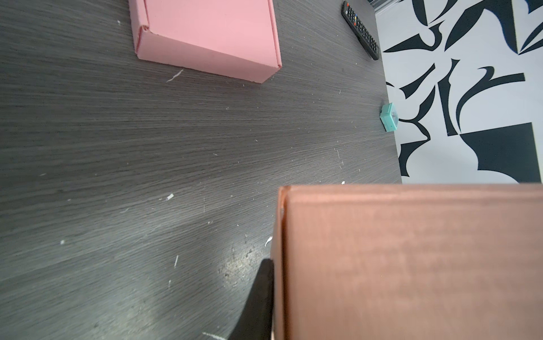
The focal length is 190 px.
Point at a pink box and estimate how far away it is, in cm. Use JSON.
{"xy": [217, 37], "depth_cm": 19.0}
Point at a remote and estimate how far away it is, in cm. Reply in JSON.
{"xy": [366, 40], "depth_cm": 52.2}
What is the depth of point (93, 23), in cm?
15.9
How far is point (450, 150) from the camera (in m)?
0.599
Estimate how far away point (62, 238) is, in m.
0.137
